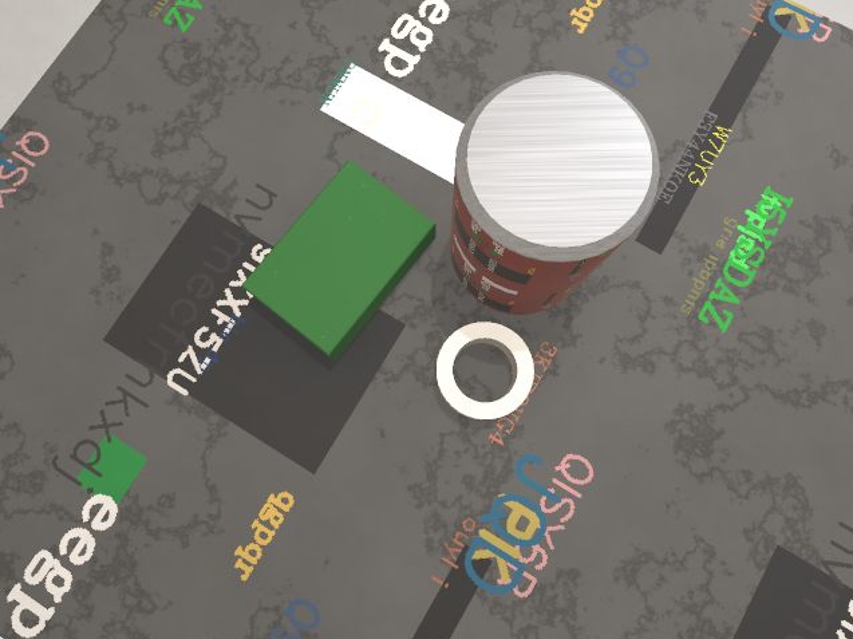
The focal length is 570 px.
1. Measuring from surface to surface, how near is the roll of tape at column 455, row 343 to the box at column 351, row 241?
Approx. 4.1 cm
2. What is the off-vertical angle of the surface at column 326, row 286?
Approx. 90 deg
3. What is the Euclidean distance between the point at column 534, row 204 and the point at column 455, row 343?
Approx. 10.1 cm
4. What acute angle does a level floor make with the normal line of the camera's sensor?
Approx. 80 deg
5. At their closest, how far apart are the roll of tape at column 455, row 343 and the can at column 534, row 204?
Approx. 0.9 cm
